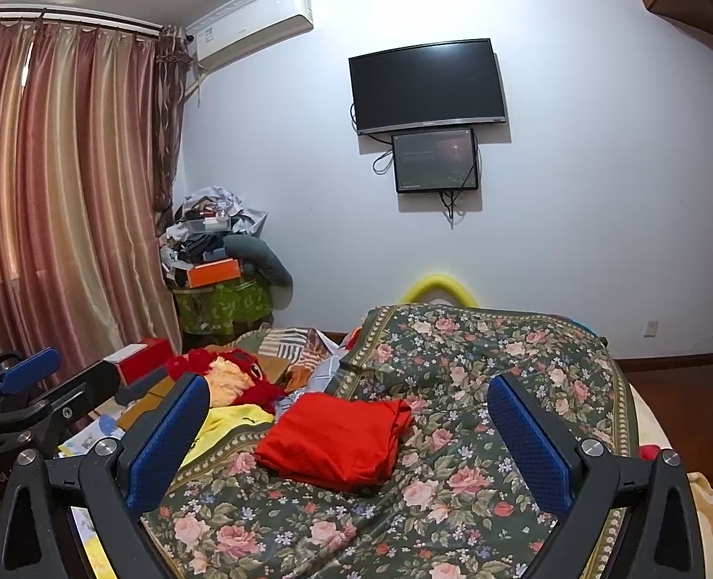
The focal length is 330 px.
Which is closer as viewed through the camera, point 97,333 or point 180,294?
point 97,333

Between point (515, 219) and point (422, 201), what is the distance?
47.2 centimetres

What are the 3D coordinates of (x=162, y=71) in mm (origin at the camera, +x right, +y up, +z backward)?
(-1280, 1448, -1543)

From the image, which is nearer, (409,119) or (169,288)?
(409,119)

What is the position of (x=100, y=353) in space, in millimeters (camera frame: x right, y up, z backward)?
(-1346, -344, -1324)

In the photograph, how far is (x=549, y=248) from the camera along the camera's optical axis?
1394mm

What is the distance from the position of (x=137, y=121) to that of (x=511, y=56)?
2.147m

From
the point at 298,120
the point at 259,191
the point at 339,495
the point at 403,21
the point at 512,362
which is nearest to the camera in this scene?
the point at 339,495

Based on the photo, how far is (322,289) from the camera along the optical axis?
1.907 m

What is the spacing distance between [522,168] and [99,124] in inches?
88.62

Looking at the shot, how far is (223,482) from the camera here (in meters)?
0.433

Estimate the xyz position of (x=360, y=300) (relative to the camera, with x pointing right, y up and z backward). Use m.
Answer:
(0.024, -0.063, -1.840)

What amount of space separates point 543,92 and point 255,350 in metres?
1.746

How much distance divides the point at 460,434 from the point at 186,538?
492mm

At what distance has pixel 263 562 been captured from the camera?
0.311 meters

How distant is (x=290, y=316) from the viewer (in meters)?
2.048

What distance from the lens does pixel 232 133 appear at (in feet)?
5.966

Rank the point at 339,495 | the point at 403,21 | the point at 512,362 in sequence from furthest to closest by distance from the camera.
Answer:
the point at 403,21 → the point at 512,362 → the point at 339,495

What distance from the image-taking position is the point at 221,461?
0.480 meters

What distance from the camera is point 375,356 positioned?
0.787 m

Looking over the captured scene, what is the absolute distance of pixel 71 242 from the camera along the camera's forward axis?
1196 millimetres

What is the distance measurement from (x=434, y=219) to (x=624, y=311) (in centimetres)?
116.4
